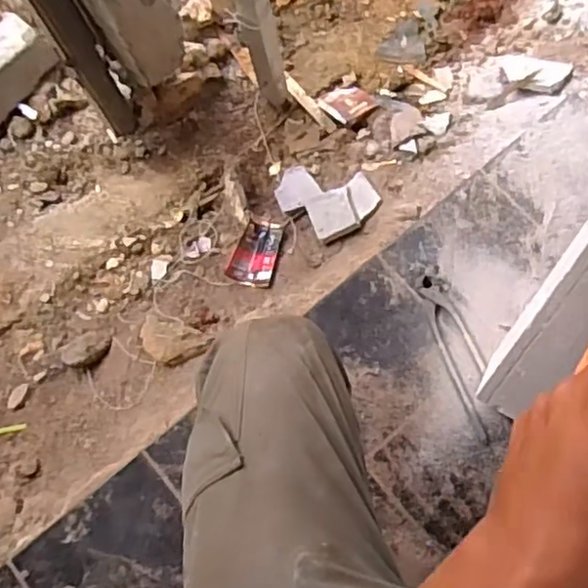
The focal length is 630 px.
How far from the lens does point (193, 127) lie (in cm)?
111.7

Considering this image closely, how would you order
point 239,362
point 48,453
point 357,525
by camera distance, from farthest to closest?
point 48,453 > point 239,362 > point 357,525

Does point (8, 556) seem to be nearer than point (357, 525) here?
No

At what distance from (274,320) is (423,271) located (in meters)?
0.339

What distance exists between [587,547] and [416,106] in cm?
90.8

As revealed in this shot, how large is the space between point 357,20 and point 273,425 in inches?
34.37

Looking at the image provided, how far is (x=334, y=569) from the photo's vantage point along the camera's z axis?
0.469 meters

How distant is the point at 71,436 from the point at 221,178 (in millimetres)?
459

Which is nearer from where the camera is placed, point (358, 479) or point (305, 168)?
point (358, 479)

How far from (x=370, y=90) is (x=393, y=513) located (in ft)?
2.320

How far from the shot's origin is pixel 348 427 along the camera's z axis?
0.553 metres

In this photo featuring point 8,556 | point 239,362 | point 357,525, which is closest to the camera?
point 357,525

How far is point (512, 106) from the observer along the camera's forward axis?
971 millimetres

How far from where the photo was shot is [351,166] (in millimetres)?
1031

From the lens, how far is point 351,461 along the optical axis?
0.538m

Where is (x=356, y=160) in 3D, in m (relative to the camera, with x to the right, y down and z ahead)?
(0.109, -0.216, 1.033)

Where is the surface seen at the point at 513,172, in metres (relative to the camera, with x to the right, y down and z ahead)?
(0.320, -0.174, 0.885)

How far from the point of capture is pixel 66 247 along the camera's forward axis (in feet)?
3.494

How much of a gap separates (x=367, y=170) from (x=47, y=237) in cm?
52.7

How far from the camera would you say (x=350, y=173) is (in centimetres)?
102.5

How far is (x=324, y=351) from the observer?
593 mm

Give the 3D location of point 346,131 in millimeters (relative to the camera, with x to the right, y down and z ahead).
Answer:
(96, -273, 1071)
